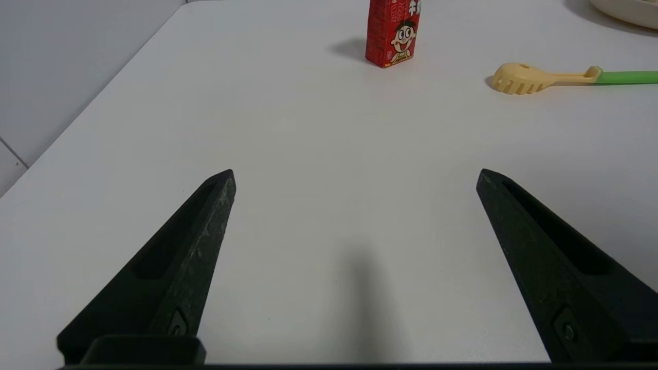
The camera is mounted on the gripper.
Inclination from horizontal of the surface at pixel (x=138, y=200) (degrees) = 0
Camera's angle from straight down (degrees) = 43
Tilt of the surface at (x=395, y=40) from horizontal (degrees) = 89
